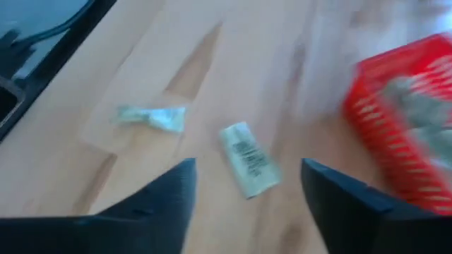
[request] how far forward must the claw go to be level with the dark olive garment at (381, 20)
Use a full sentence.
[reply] No dark olive garment in view, so I can't say.
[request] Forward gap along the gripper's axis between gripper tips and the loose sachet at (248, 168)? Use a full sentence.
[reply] The gripper's remaining advance to be level with the loose sachet at (248, 168) is 3.1 in.
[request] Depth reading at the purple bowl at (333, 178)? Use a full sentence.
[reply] I don't see the purple bowl anywhere in the frame.
